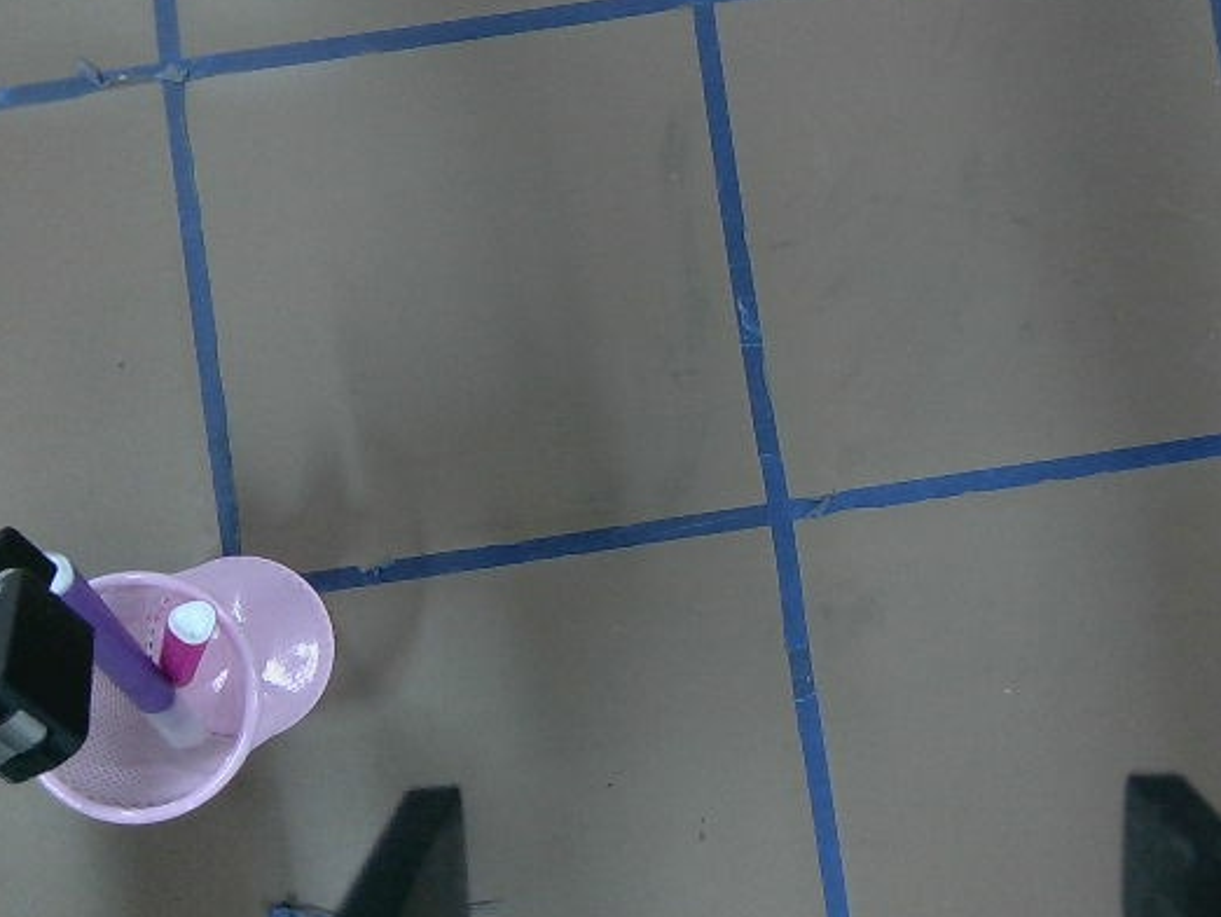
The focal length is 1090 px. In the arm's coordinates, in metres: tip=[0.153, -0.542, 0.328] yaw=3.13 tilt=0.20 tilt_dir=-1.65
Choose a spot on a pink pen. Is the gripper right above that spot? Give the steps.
Pink pen: pixel (183, 646)
Where the gripper would land: (728, 605)
Error right in the picture ~ -0.203 m
Error up in the picture ~ -0.003 m
Picture right, in the arm's axes = (cos(yaw), sin(yaw)) = (cos(3.13), sin(3.13)) = (-1.000, 0.012)
Picture up, in the arm's axes = (-sin(yaw), cos(yaw)) = (-0.012, -1.000)
Move = error right * picture right + error up * picture up = -0.203 * (-1.000, 0.012) + (-0.003) * (-0.012, -1.000) = (0.203, 0.001) m
Goal = tip + move = (0.153, -0.542) + (0.203, 0.001) = (0.356, -0.541) m
Length of the move = sqrt(0.203**2 + 0.001**2) = 0.203 m
Lined up (within 0.02 m)? 0.203 >= 0.02, so no
